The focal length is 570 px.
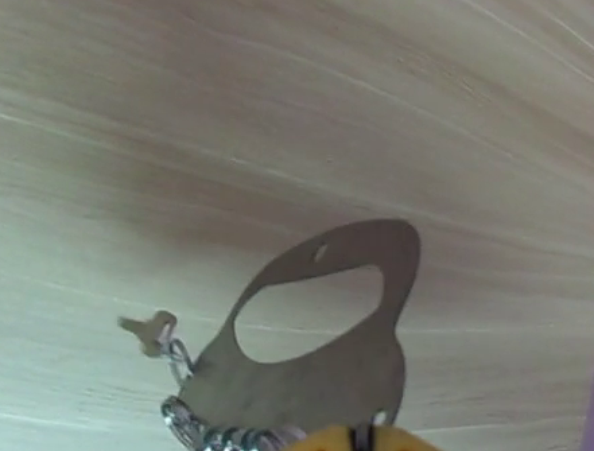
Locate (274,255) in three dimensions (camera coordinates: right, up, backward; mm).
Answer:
(-16, -20, -387)

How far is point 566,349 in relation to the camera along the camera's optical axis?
1.864 feet

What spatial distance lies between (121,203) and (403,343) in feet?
0.812

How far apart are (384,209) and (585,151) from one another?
1.025 feet

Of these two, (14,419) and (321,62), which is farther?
(321,62)

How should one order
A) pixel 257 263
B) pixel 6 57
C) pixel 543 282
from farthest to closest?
pixel 543 282 > pixel 257 263 > pixel 6 57

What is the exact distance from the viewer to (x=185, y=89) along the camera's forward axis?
0.351 metres

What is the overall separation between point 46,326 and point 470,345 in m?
0.356

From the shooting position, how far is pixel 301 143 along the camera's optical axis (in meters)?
0.395

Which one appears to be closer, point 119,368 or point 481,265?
point 119,368

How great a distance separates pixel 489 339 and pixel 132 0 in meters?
0.415

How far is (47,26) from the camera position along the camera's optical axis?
30.3 cm

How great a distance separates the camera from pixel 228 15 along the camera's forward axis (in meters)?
0.365

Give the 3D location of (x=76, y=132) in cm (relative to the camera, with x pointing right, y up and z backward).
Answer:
(-13.4, 5.2, -31.6)

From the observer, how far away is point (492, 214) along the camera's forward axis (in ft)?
1.639

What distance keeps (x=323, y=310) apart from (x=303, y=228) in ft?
0.204

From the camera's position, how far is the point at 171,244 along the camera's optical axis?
35.0cm

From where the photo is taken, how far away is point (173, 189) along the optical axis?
34.9cm

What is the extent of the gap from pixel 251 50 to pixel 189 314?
0.181 metres

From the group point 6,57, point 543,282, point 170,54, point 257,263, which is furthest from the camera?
point 543,282

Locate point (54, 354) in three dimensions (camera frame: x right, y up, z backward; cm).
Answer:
(-14.8, -8.0, -31.1)

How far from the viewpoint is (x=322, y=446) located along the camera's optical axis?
8.4 centimetres
